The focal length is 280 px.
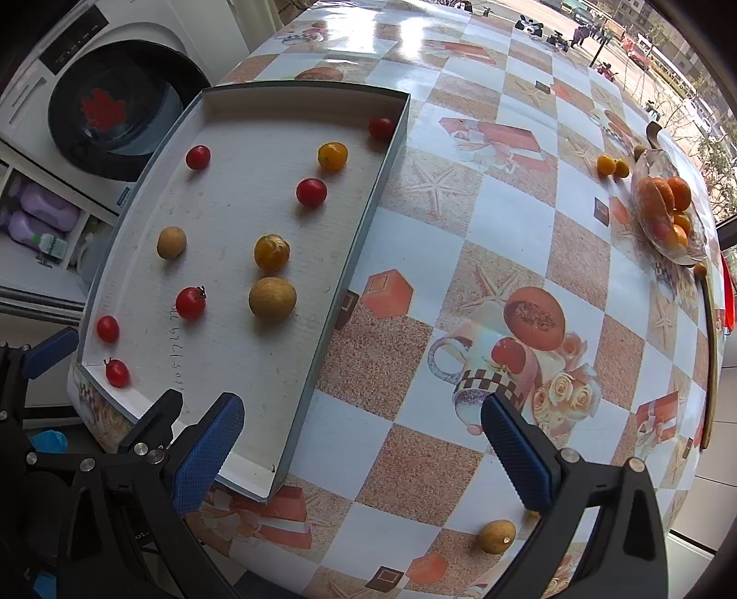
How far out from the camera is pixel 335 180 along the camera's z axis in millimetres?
188

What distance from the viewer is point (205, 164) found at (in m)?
0.195

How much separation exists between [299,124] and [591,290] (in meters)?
0.275

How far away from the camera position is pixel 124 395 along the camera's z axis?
162 mm

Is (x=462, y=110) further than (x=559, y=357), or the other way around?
(x=462, y=110)

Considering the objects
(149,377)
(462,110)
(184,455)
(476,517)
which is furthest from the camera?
(462,110)

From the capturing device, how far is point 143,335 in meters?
0.180

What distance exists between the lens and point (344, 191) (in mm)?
186

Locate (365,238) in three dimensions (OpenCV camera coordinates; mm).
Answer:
(3, -50, 182)

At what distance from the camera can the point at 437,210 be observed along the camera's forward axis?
18.2 cm

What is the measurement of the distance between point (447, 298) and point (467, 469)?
0.114 meters

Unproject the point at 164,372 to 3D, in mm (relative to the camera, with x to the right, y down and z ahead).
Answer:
(-150, 44, 175)

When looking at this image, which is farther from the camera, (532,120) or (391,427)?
(532,120)

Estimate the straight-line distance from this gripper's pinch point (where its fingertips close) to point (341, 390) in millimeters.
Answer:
44

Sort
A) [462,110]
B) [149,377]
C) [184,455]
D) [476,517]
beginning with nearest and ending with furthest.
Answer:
[184,455], [476,517], [149,377], [462,110]

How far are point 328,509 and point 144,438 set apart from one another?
0.127 m

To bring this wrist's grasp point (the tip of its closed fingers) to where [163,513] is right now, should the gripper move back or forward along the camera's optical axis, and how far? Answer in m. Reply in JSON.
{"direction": "back", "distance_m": 0.087}

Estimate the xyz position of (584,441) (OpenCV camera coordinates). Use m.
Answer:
(0.169, 0.096, 0.149)

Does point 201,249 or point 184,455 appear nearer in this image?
point 184,455

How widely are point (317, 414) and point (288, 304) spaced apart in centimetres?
7.0

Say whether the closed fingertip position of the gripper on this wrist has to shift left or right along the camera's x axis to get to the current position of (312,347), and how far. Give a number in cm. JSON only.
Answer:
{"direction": "left", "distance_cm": 3.2}

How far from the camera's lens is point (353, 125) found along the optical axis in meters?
0.195

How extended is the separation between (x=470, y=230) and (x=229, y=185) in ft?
0.614

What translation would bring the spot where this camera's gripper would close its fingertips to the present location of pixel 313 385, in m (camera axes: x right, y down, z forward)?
(-0.030, 0.006, 0.033)

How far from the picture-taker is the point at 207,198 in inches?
7.62

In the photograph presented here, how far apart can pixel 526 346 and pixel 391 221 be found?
0.407 ft

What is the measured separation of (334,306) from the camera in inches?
5.71
